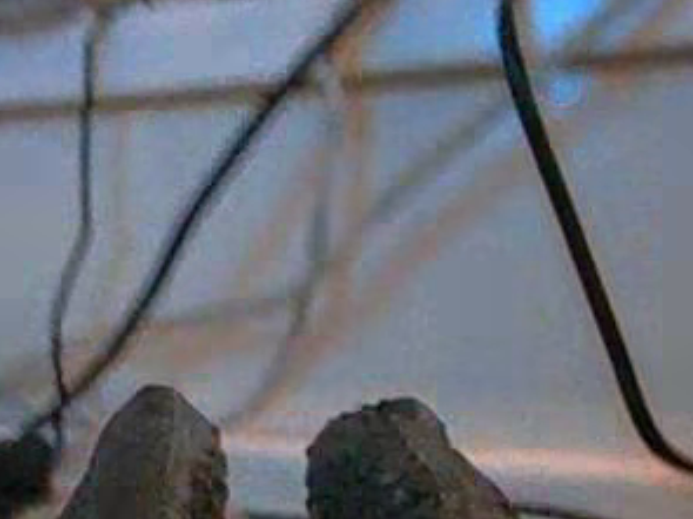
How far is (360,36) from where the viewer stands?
395 mm

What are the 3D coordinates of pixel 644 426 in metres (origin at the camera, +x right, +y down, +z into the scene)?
(0.098, 0.057, 0.324)

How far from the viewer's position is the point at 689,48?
37.7 cm

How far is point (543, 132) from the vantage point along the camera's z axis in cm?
31.7

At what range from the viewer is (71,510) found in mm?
80

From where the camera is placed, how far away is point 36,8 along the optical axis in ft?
1.37

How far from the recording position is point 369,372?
42.0 centimetres

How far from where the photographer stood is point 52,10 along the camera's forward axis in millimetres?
423

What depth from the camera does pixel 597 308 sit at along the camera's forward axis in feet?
1.05

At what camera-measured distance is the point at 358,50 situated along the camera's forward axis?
1.302 feet

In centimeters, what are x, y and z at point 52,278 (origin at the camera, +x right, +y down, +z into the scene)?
(-14.6, 0.9, 45.0)
